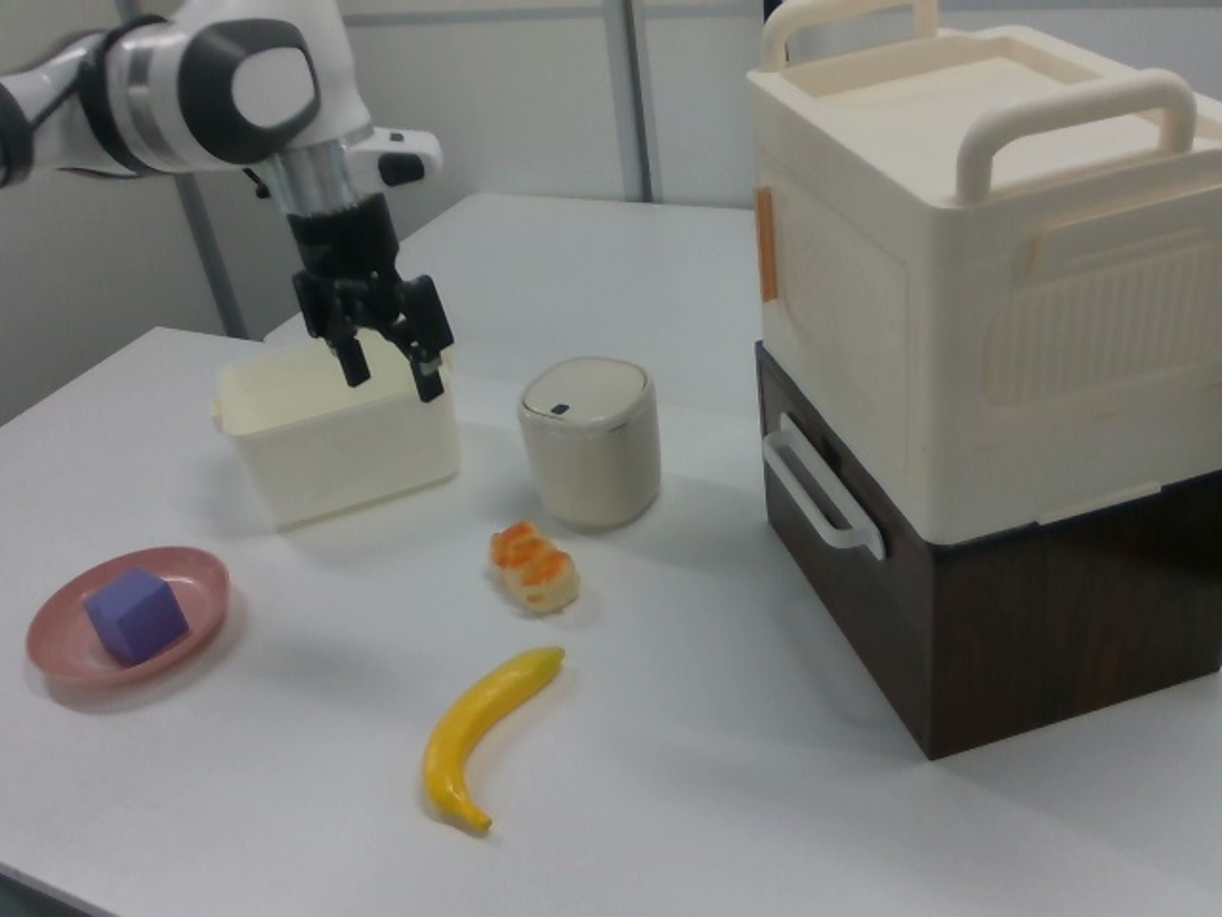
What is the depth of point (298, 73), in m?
0.77
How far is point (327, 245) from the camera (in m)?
0.86
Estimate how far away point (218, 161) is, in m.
0.75
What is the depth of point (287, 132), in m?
0.77
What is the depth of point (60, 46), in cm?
77.8
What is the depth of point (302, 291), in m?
0.95
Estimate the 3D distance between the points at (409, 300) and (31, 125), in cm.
27.1
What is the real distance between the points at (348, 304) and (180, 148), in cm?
20.7
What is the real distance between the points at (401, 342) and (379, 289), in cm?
4.5
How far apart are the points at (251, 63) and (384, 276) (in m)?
0.20
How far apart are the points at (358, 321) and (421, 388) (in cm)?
7.4
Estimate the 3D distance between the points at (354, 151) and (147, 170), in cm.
14.0
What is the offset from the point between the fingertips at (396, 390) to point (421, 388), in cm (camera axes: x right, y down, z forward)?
2.8, 0.1, -4.3
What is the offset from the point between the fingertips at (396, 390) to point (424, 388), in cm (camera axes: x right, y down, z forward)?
3.0, 0.1, -4.1
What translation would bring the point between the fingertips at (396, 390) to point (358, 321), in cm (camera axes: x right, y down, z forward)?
-2.4, -5.3, -3.8
